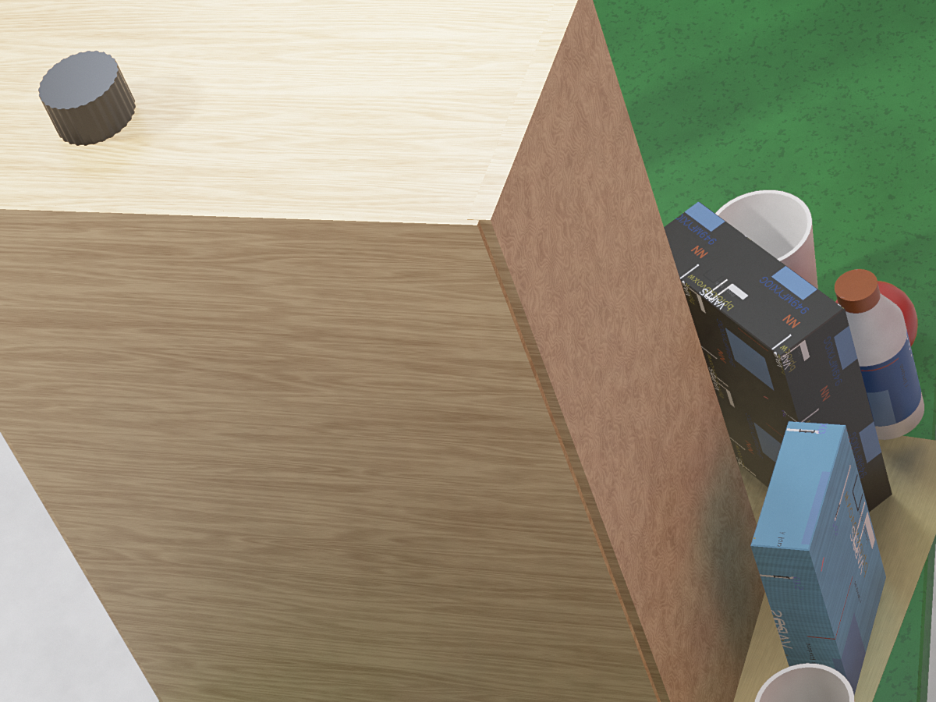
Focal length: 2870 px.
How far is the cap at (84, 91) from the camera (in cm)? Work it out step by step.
True size ≈ 5.4 cm
Opposite edges: (67, 57), (107, 138)
Apparent size = √((107 − 67)² + (138 − 57)²) = 90 px
Depth = focal length × true size ÷ apparent size = 2870 × 5.4 ÷ 90 = 172.2 cm
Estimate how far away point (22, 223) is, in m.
1.64
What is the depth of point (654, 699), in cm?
182.8
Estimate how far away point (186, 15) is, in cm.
171.1
